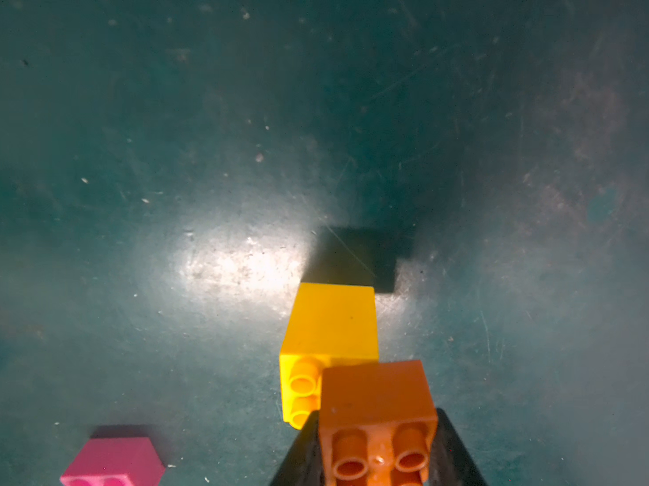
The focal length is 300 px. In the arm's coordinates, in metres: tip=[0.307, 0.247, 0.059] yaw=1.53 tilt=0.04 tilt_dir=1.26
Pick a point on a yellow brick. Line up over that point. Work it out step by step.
Yellow brick: at (331, 333)
Where the gripper would land: (368, 430)
Gap right in the picture ~ -0.012 m
Gap up in the picture ~ 0.021 m
Picture right, in the arm's axes = (cos(yaw), sin(yaw)) = (cos(1.53), sin(1.53)) = (0.041, 0.999)
Picture up, in the arm's axes = (-sin(yaw), cos(yaw)) = (-0.999, 0.041)
Move = gap right * picture right + gap up * picture up = -0.012 * (0.041, 0.999) + 0.021 * (-0.999, 0.041) = (-0.021, -0.011) m
New position = tip + move = (0.307, 0.247) + (-0.021, -0.011) = (0.286, 0.236) m
Length of the move = sqrt((-0.021)**2 + (-0.011)**2) = 0.024 m
Lined up before the move (within 0.02 m)? 0.024 >= 0.02, so no
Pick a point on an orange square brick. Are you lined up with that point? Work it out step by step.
Orange square brick: at (378, 420)
Where the gripper would land: (368, 430)
Gap right in the picture ~ 0.001 m
Gap up in the picture ~ 0.024 m
Picture right, in the arm's axes = (cos(yaw), sin(yaw)) = (cos(1.53), sin(1.53)) = (0.041, 0.999)
Picture up, in the arm's axes = (-sin(yaw), cos(yaw)) = (-0.999, 0.041)
Move = gap right * picture right + gap up * picture up = 0.001 * (0.041, 0.999) + 0.024 * (-0.999, 0.041) = (-0.024, 0.002) m
New position = tip + move = (0.307, 0.247) + (-0.024, 0.002) = (0.283, 0.249) m
Length of the move = sqrt((-0.024)**2 + 0.002**2) = 0.024 m
Lined up (within 0.02 m)? 0.024 >= 0.02, so no
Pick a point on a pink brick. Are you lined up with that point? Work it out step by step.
Pink brick: at (113, 475)
Where the gripper would land: (368, 430)
Gap right in the picture ~ -0.128 m
Gap up in the picture ~ -0.070 m
Picture right, in the arm's axes = (cos(yaw), sin(yaw)) = (cos(1.53), sin(1.53)) = (0.041, 0.999)
Picture up, in the arm's axes = (-sin(yaw), cos(yaw)) = (-0.999, 0.041)
Move = gap right * picture right + gap up * picture up = -0.128 * (0.041, 0.999) + (-0.070) * (-0.999, 0.041) = (0.065, -0.131) m
New position = tip + move = (0.307, 0.247) + (0.065, -0.131) = (0.372, 0.116) m
Length of the move = sqrt(0.065**2 + (-0.131)**2) = 0.146 m
Lined up (within 0.02 m)? 0.146 >= 0.02, so no
